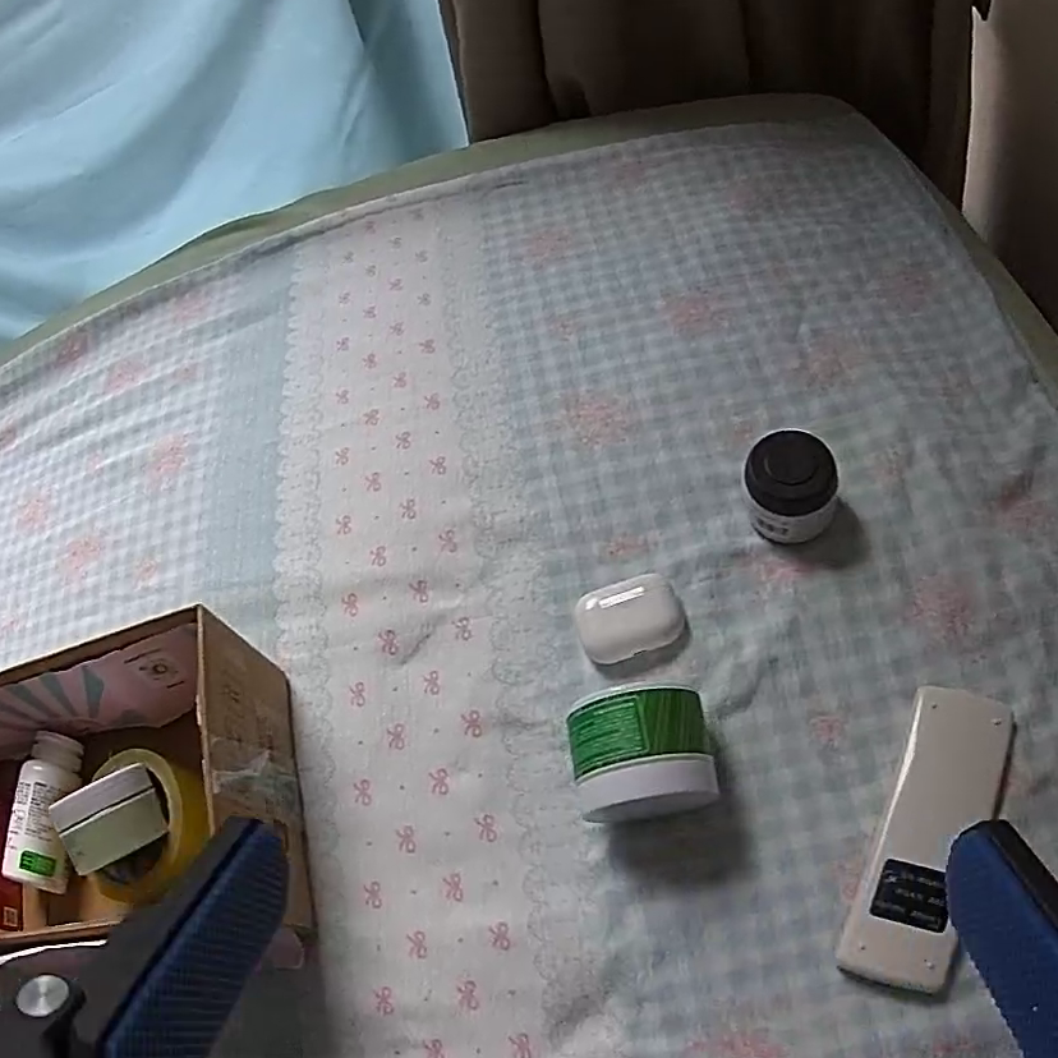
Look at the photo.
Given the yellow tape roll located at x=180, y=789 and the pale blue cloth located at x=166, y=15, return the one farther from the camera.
the pale blue cloth
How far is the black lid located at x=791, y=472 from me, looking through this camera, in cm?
about 44 cm
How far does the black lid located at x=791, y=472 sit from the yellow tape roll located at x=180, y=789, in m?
about 0.40 m
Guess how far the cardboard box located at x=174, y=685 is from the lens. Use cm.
about 43 cm
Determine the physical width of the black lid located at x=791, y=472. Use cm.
about 5 cm
